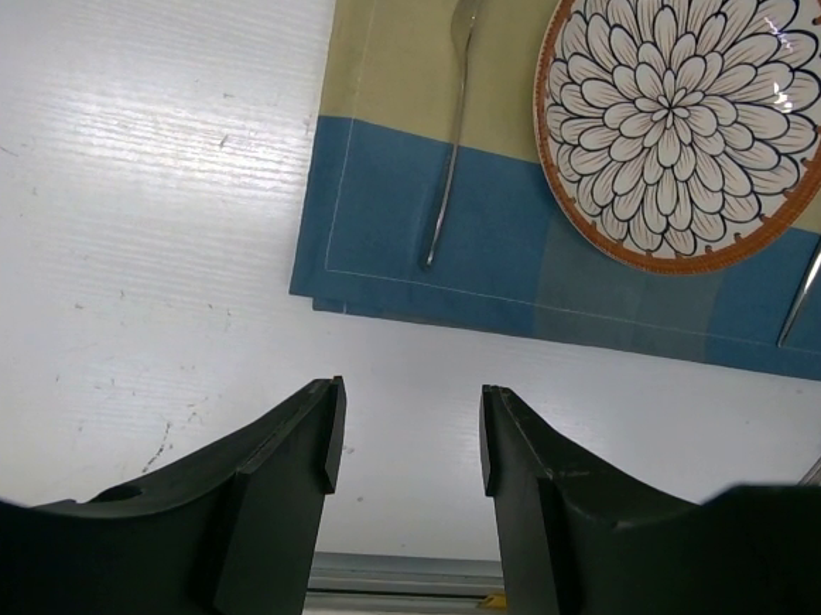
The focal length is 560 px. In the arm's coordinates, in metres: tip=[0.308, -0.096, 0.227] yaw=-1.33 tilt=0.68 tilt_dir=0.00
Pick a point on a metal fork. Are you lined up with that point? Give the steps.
Metal fork: pixel (469, 13)
Going straight down, the gripper lands at: (361, 286)
Gap right in the picture ≈ 0.066 m
Gap up in the picture ≈ 0.160 m
Picture right, in the arm's axes = (cos(yaw), sin(yaw)) = (cos(-1.33), sin(-1.33)) = (0.238, -0.971)
Picture up, in the arm's axes = (-sin(yaw), cos(yaw)) = (0.971, 0.238)
Move = gap right × picture right + gap up × picture up = 0.066 × (0.238, -0.971) + 0.160 × (0.971, 0.238) = (0.171, -0.026) m
New position = tip + move = (0.308, -0.096) + (0.171, -0.026) = (0.479, -0.122) m
Length of the move = √(0.171² + (-0.026)²) = 0.173 m
Lined up (within 0.02 m)? 0.173 ≥ 0.02, so no
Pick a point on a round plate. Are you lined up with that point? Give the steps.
Round plate: pixel (693, 108)
Going straight down, the gripper lands at: (361, 286)
Gap right in the picture ≈ 0.213 m
Gap up in the picture ≈ 0.112 m
Picture right, in the arm's axes = (cos(yaw), sin(yaw)) = (cos(-1.33), sin(-1.33)) = (0.238, -0.971)
Picture up, in the arm's axes = (-sin(yaw), cos(yaw)) = (0.971, 0.238)
Move = gap right × picture right + gap up × picture up = 0.213 × (0.238, -0.971) + 0.112 × (0.971, 0.238) = (0.159, -0.180) m
New position = tip + move = (0.308, -0.096) + (0.159, -0.180) = (0.467, -0.276) m
Length of the move = √(0.159² + (-0.180)²) = 0.240 m
Lined up (within 0.02 m)? 0.240 ≥ 0.02, so no
